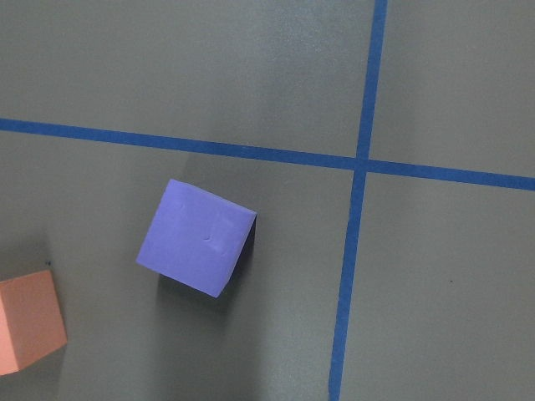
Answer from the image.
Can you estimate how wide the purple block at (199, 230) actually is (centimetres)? ~6.2cm.
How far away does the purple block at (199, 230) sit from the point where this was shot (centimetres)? ~25.7cm.
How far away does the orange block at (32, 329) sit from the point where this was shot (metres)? ~0.285m.
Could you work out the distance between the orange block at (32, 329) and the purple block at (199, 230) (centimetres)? ~15.3cm.
